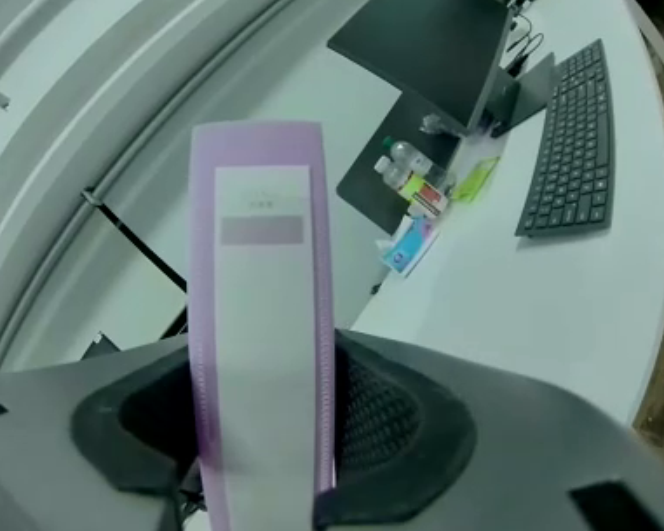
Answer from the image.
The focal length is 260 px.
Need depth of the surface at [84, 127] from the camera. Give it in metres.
0.561 metres
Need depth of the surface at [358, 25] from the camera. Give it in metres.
0.389 metres
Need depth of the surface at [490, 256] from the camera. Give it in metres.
0.408 metres
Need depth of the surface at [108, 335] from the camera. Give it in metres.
0.812 metres
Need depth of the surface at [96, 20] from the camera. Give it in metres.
0.428 metres
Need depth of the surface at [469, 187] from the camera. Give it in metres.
0.567 metres
